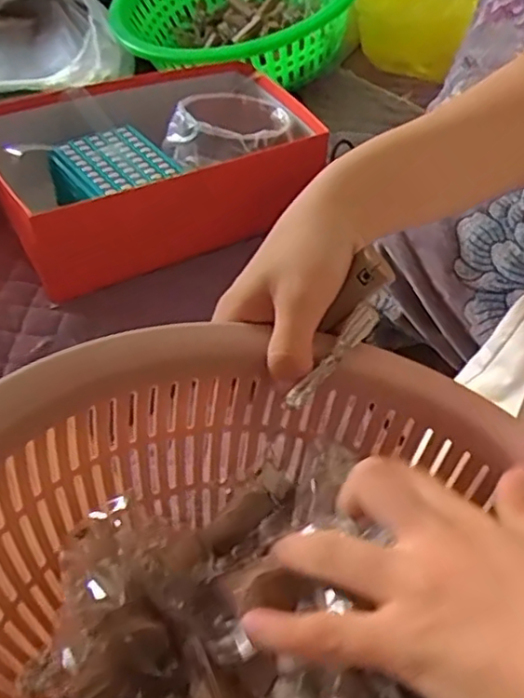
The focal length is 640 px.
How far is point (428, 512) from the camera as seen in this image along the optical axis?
237 mm

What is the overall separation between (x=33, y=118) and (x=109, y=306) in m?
0.223

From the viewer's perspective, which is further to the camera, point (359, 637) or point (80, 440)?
point (80, 440)

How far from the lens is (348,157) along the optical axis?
0.325m

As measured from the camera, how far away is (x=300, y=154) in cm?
62.2

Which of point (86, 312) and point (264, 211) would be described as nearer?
point (86, 312)

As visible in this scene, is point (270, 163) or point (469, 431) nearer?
point (469, 431)

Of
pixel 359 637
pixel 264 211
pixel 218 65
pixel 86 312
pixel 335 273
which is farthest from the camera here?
pixel 218 65

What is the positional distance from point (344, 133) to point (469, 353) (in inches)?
17.29

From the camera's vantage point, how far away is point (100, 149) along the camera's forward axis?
0.621 m

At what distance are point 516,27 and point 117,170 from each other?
1.281ft

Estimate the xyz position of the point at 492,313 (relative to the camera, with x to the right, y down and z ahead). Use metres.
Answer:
(0.163, -0.025, 0.447)

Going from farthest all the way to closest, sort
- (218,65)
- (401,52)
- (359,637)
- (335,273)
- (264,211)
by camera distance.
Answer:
(401,52)
(218,65)
(264,211)
(335,273)
(359,637)

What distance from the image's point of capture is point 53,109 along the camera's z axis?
2.138ft

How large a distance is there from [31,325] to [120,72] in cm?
45.7

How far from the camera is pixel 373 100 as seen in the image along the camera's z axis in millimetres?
864

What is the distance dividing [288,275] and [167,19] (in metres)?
0.780

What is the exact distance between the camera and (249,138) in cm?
60.0

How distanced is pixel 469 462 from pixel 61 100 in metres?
0.552

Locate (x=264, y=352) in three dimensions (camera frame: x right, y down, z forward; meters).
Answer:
(0.001, 0.001, 0.311)

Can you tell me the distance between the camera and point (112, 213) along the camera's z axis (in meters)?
0.539

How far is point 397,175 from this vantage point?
31.9 cm

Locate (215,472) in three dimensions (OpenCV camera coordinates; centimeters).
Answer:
(-2.3, 6.2, 33.0)
